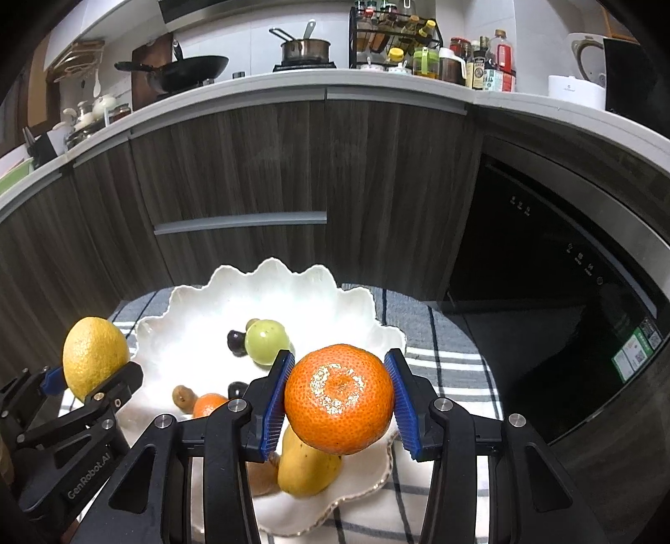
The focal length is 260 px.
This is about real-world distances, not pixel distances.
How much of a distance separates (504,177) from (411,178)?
249mm

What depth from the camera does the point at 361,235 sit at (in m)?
0.738

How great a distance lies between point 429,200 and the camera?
26.08 inches

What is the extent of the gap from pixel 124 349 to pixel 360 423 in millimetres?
155

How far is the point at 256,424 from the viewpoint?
0.070 m

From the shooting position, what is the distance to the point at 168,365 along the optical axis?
0.235m

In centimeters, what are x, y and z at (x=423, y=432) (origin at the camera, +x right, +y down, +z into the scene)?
(2.6, 4.3, 6.6)

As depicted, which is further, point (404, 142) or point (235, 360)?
point (404, 142)

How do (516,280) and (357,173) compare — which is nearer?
(516,280)

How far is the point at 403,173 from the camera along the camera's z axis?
61.4 centimetres

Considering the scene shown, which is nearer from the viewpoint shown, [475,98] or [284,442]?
[284,442]

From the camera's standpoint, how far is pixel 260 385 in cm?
8.9

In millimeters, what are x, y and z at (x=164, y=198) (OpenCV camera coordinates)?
(-531, -273, 626)

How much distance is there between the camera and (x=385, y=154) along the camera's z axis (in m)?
0.582

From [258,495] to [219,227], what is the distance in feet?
2.338

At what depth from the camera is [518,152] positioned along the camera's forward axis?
380 millimetres

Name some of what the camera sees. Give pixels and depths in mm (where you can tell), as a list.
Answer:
- yellow mango (308, 471): 149 mm
- lemon (95, 358)
- small orange fruit (208, 404)

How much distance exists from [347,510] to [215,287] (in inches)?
10.97
